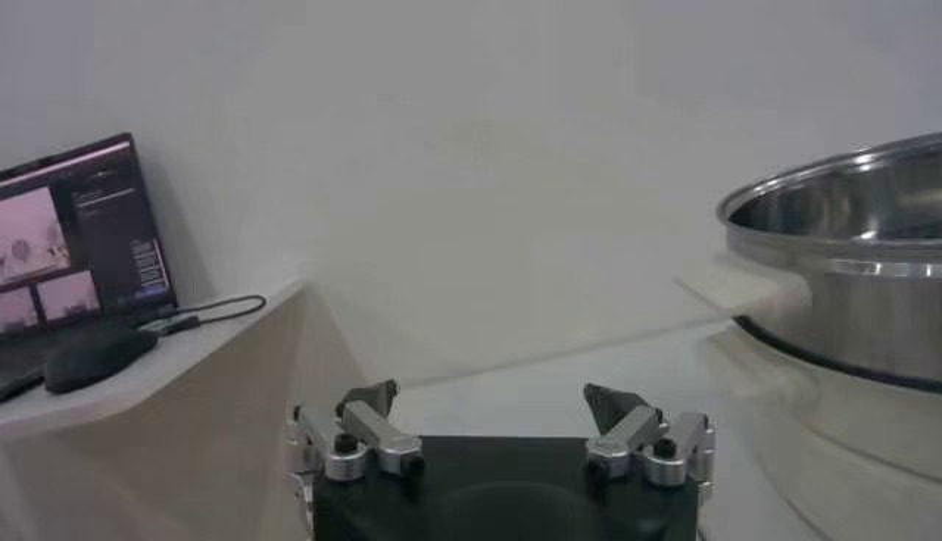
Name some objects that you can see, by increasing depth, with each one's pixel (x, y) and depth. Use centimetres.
stainless steel steamer pot: [836, 260], 24.3 cm
white electric pot: [858, 459], 27.6 cm
black computer mouse: [81, 363], 44.0 cm
black cable: [183, 319], 56.7 cm
black laptop: [81, 253], 69.4 cm

